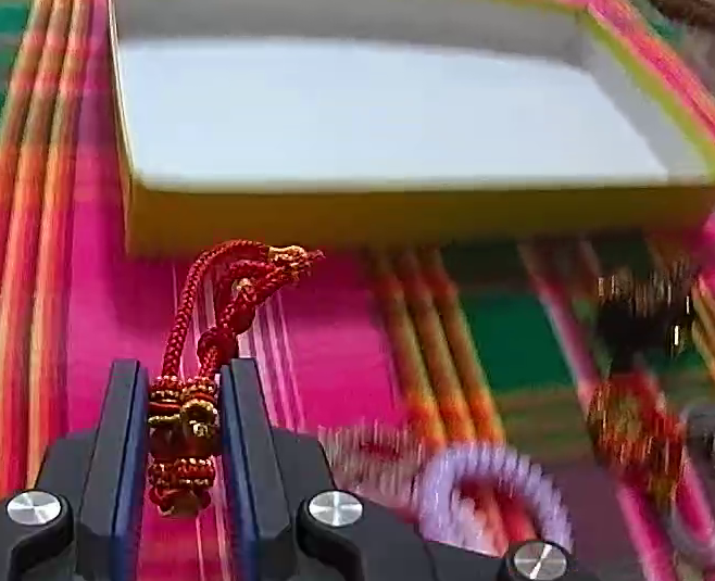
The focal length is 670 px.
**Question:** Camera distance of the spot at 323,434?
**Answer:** 18.5 cm

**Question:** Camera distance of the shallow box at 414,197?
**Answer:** 21.6 cm

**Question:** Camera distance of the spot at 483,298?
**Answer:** 23.8 cm

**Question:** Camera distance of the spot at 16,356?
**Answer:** 16.9 cm

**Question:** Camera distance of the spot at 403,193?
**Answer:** 21.3 cm

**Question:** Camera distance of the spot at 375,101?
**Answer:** 29.1 cm

